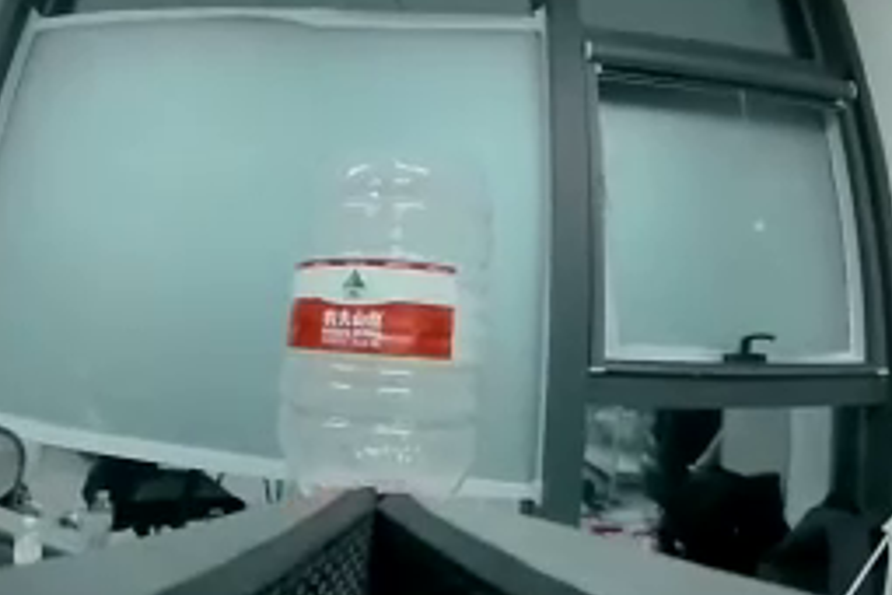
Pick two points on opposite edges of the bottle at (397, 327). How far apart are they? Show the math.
Real size: about 20.8 cm
Edges: (289, 321), (481, 333)
Size in the image = sqrt((481 - 289)^2 + (333 - 321)^2) = 192 px
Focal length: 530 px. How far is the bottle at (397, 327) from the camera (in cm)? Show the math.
Depth = focal length * real size / size in the image = 530 * 20.8 / 192 = 57.4 cm
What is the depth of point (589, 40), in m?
1.219
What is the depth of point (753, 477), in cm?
116.4
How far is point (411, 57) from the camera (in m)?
1.331
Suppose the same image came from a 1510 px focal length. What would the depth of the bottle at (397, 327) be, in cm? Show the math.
Depth = focal length * real size / size in the image = 1510 * 20.8 / 192 = 163.6 cm
